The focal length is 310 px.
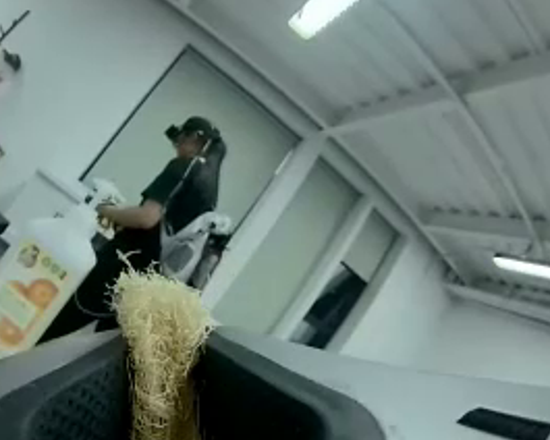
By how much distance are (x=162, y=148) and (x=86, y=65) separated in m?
1.104

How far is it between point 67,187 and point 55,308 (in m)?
2.044

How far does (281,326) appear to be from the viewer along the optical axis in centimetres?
355.1

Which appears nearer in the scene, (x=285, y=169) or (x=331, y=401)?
(x=331, y=401)

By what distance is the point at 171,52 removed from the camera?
2.706 meters

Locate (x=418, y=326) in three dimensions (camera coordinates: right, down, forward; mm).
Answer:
(2008, 1467, 4465)

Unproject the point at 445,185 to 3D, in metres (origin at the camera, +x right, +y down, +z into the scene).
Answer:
(1.814, -0.316, 3.395)

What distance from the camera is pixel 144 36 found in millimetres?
2539

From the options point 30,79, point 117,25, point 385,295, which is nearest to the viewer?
point 30,79

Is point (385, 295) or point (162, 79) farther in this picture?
point (385, 295)

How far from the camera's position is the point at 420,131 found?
112.76 inches

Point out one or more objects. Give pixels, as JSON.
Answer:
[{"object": "loofah", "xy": [167, 414]}]

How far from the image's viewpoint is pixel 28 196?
1.786 meters

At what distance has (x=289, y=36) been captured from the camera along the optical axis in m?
2.578

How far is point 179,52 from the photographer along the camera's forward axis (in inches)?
107.97

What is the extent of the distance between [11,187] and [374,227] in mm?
4078

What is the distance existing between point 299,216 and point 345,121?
1116 millimetres

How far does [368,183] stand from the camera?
387.0cm
